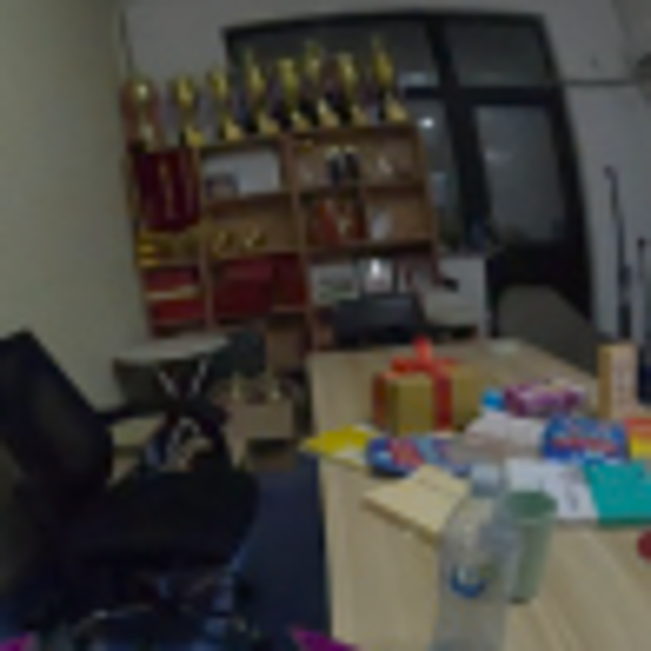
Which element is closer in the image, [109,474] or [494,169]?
[109,474]

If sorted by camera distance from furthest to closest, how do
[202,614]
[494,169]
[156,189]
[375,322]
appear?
[494,169] > [156,189] > [375,322] > [202,614]

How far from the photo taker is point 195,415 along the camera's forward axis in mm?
1863

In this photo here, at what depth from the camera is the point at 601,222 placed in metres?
3.935

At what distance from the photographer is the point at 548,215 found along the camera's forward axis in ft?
12.942

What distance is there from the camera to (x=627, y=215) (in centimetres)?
393.5

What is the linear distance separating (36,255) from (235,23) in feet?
7.926

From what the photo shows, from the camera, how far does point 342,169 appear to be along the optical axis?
3579 mm

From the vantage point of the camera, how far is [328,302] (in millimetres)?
3652

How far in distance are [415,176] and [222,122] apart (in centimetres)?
125.0

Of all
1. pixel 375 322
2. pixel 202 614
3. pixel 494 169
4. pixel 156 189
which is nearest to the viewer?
pixel 202 614

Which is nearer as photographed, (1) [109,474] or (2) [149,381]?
(1) [109,474]

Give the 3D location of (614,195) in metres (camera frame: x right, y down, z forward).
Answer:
(2.260, -1.034, 3.898)

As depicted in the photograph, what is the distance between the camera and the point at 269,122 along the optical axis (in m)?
3.489

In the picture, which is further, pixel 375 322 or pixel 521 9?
pixel 521 9

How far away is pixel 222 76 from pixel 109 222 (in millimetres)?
1248

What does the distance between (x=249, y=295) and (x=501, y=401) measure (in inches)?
96.25

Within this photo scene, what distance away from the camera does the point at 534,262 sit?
3982mm

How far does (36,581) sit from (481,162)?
366.5cm

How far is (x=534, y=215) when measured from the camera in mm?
3940

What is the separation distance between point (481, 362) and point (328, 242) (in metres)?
1.858

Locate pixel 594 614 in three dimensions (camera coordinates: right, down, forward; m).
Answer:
(0.327, 0.294, 0.539)

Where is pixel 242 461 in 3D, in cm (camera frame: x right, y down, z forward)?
(-37.0, 61.9, 258.6)
